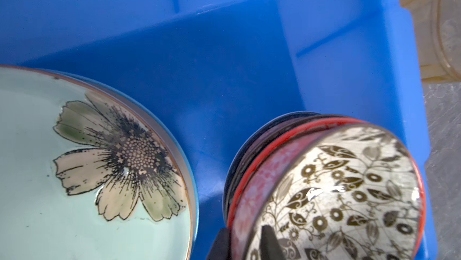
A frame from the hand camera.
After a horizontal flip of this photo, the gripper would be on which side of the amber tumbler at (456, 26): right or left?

right

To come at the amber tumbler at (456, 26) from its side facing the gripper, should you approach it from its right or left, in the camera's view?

left

